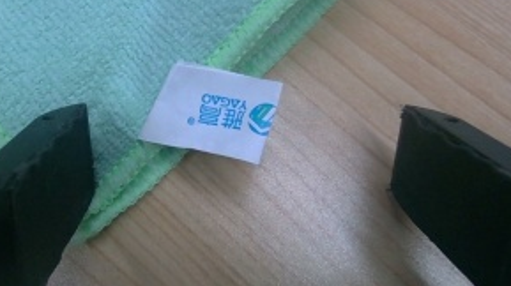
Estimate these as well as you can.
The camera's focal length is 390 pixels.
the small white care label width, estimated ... 0.8 in.
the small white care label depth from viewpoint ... 3.7 in.
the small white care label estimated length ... 1.1 in.
